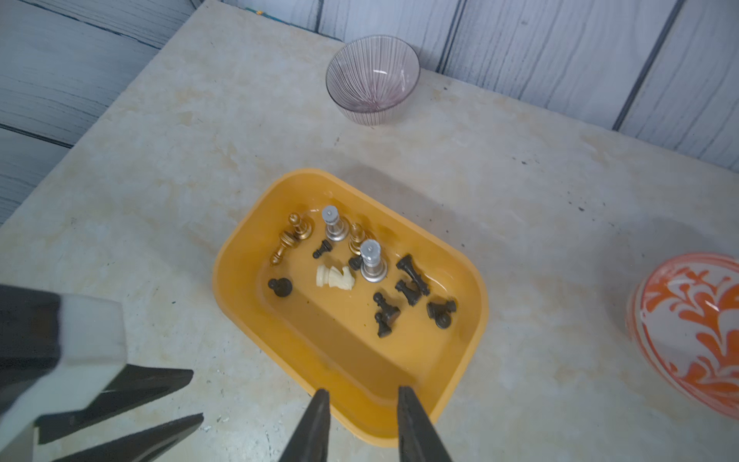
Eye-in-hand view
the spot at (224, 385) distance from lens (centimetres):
28.4
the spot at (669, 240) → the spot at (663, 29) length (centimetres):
19.3
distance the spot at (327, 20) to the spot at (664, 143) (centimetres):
49.9
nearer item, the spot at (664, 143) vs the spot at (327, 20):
spot at (664, 143)
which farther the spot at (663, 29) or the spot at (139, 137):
spot at (139, 137)
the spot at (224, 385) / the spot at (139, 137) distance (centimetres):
38.8
